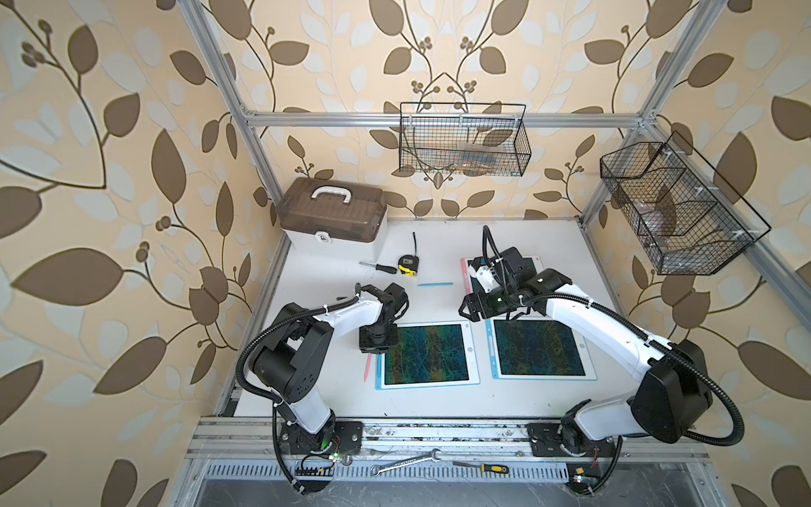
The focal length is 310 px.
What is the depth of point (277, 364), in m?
0.475
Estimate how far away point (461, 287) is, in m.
1.038
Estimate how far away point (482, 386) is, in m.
0.851
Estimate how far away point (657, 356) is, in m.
0.438
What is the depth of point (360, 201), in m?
0.989
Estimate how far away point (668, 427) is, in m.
0.427
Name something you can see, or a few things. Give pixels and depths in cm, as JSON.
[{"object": "brown lid white toolbox", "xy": [346, 220], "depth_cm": 94.5}, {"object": "aluminium base rail", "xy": [390, 451], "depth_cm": 74.5}, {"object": "silver wrench", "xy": [408, 463], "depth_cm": 72.2}, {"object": "yellow black handle screwdriver", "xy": [485, 467], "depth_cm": 71.2}, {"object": "yellow black tape measure", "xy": [408, 265], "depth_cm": 105.4}]
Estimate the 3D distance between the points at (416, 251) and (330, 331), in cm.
66.8
